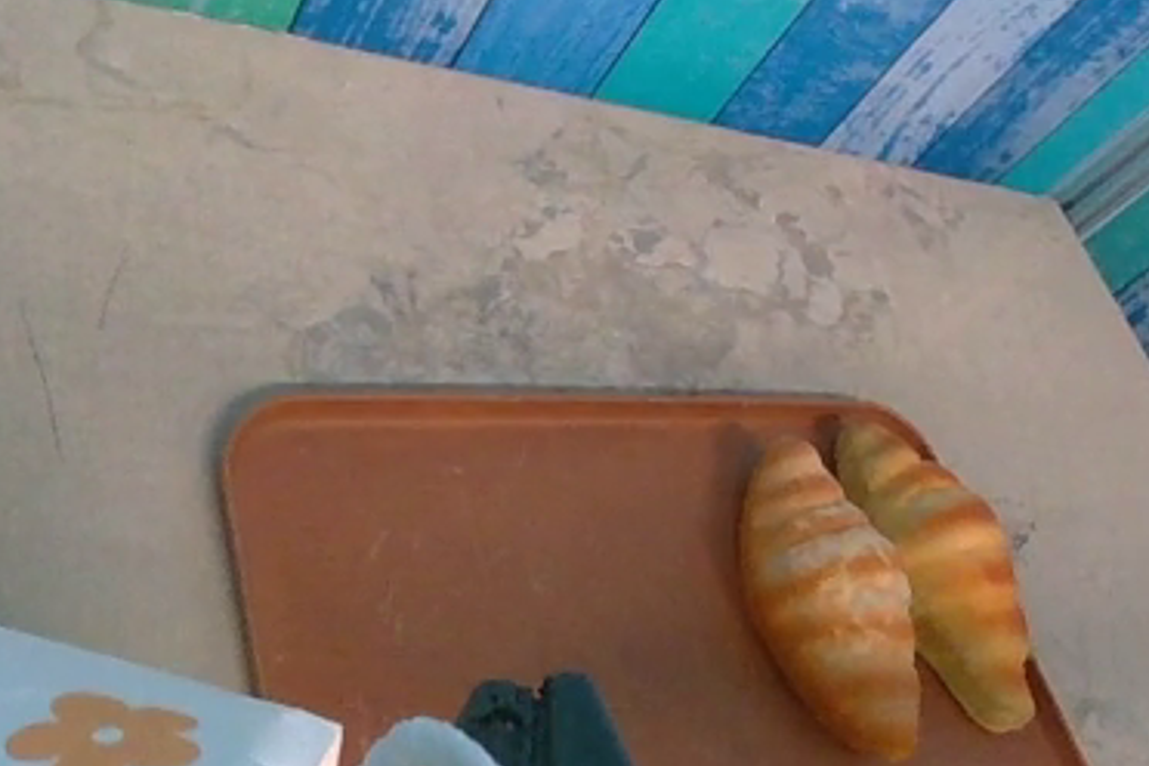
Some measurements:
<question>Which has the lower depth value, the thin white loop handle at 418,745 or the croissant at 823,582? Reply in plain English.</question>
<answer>The thin white loop handle is closer.</answer>
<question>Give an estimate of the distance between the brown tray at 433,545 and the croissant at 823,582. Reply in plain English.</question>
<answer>About 16.0 centimetres apart.</answer>
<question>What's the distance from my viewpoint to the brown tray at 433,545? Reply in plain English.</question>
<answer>45.5 centimetres, roughly.</answer>
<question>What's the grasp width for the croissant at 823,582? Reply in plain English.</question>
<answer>Around 6.4 centimetres across.</answer>
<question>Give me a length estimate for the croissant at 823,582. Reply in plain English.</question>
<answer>Estimated 12.6 centimetres.</answer>
